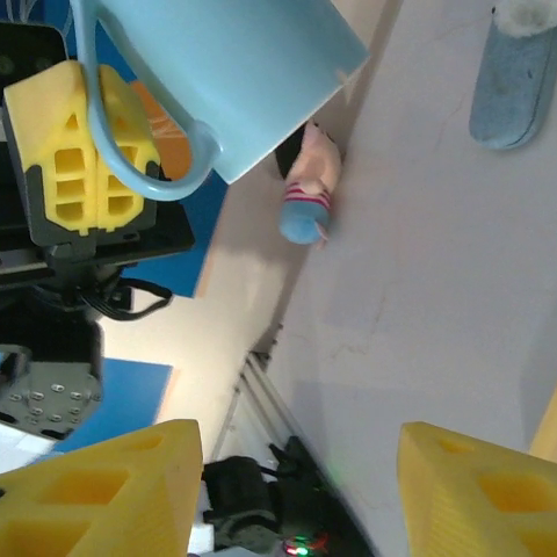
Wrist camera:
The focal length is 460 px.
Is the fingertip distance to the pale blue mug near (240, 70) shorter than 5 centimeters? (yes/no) No
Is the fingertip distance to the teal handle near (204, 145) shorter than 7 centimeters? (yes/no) No
